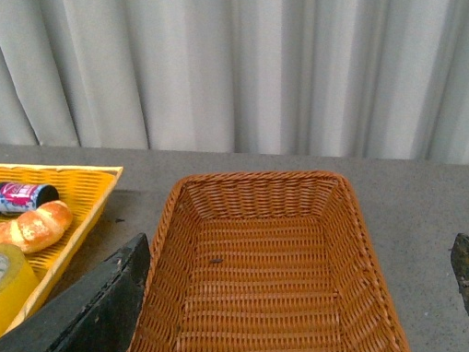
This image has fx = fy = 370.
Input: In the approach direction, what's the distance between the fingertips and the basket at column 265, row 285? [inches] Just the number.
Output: 8.4
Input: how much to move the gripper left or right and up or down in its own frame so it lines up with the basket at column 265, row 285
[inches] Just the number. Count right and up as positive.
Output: [-0.2, -10.3]
